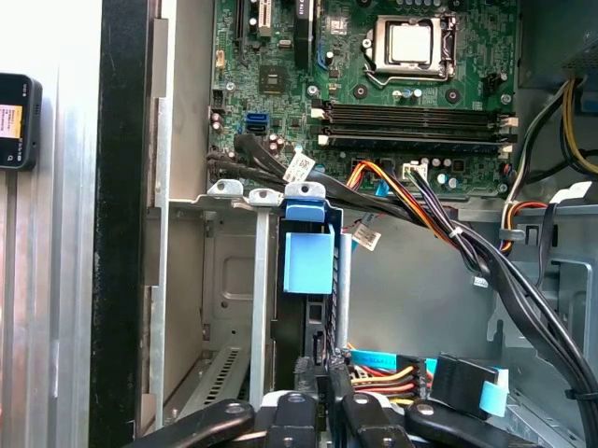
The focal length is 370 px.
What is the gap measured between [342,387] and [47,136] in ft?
1.072

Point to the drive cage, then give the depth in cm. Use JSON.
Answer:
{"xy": [234, 281], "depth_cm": 31.3}

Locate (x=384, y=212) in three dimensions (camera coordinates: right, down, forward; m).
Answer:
(0.057, -0.011, 0.247)

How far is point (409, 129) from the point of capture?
294mm

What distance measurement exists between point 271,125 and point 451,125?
0.467 feet

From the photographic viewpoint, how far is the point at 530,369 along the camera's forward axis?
0.884 feet

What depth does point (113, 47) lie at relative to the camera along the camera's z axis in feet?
0.460

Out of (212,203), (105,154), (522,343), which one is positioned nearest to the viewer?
(105,154)

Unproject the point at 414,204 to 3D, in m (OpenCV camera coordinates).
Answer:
(0.077, -0.016, 0.247)

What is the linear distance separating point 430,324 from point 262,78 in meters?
0.250

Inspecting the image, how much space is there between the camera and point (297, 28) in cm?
23.0

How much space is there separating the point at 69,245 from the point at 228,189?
23.5 cm

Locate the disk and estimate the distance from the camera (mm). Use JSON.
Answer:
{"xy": [307, 281], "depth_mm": 159}

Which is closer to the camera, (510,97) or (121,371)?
(121,371)

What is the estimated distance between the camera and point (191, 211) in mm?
265

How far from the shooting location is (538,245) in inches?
9.76

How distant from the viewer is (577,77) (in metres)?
0.283

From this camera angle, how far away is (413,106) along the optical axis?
0.955ft

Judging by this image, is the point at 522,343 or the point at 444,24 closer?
the point at 522,343
